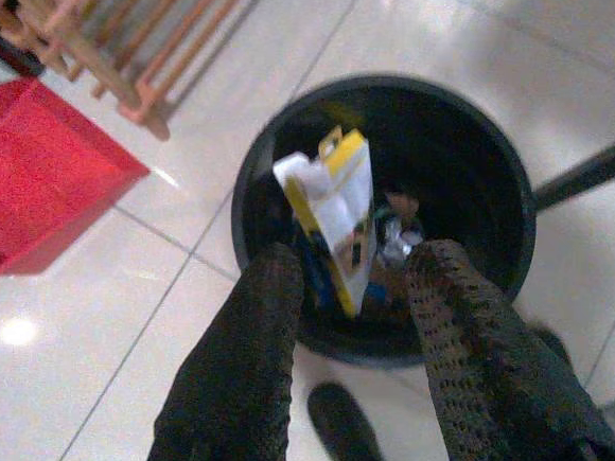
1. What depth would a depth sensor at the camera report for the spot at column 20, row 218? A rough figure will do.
Approx. 665 mm
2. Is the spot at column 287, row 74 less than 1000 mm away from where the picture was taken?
Yes
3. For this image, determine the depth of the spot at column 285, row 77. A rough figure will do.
Approx. 672 mm
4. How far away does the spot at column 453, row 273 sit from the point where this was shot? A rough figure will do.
Approx. 81 mm
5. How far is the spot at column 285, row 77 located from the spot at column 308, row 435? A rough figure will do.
Approx. 525 mm
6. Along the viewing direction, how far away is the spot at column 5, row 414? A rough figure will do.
Approx. 602 mm
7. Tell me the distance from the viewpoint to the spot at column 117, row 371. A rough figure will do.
Approx. 605 mm
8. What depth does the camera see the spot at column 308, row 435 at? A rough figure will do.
Approx. 573 mm
